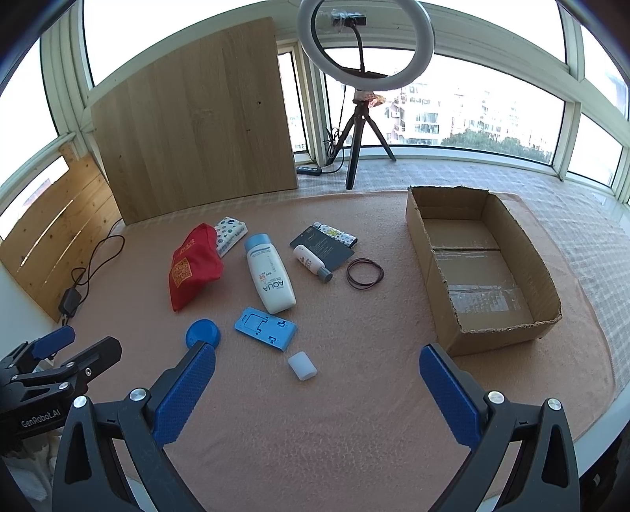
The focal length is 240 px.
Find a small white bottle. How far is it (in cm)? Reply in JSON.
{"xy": [270, 276], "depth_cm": 31.8}
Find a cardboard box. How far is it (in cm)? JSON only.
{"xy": [493, 294], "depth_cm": 27.2}
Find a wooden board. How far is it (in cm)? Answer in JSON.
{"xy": [193, 130], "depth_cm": 42.1}
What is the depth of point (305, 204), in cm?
46.4
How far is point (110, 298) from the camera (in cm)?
37.1
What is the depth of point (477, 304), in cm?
26.8
